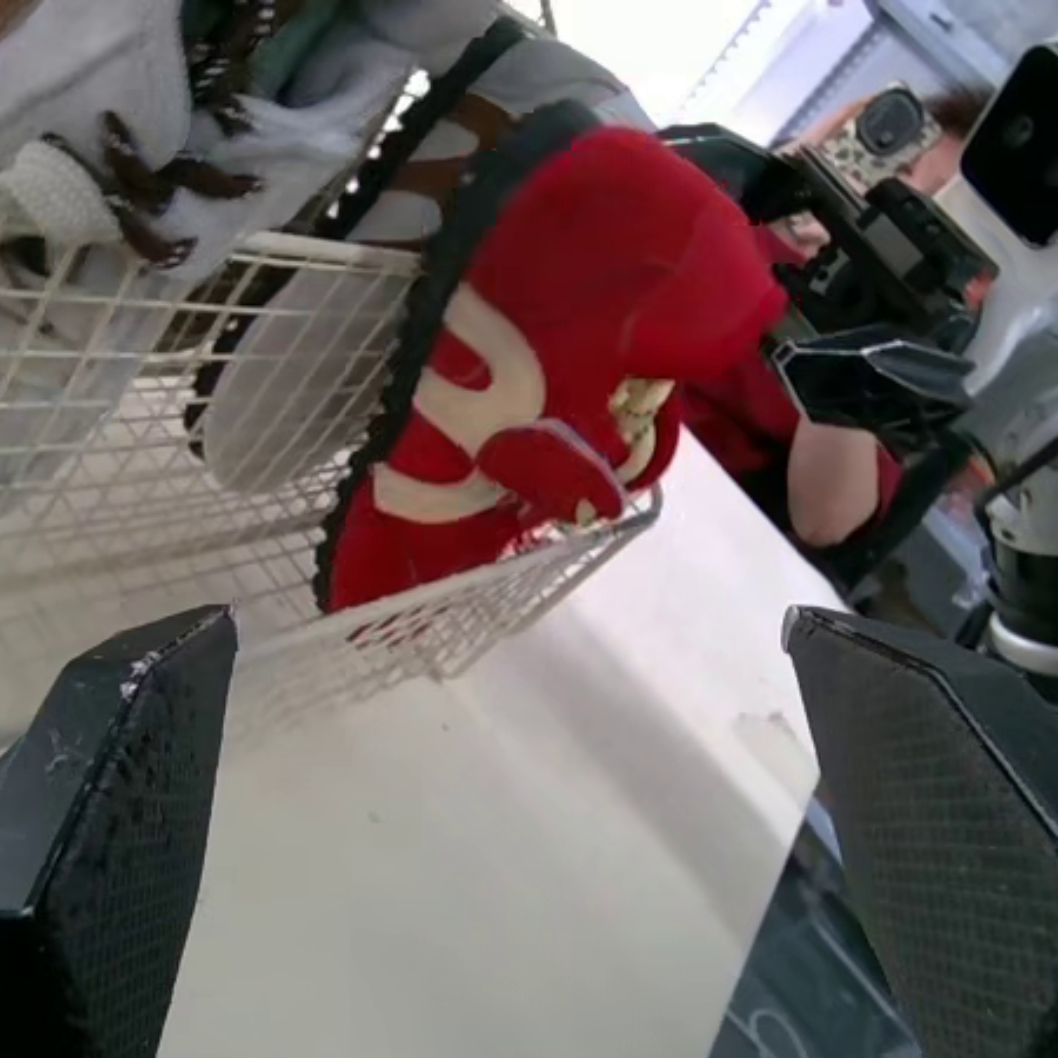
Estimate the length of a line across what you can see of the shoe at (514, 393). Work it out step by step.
True size ≈ 7.8 cm
Endpoints: (410, 314), (639, 488)
Size in the image = sqrt((639 - 410)^2 + (488 - 314)^2) = 288 px
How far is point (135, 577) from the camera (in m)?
0.294
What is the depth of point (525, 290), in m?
0.216
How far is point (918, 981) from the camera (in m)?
0.076
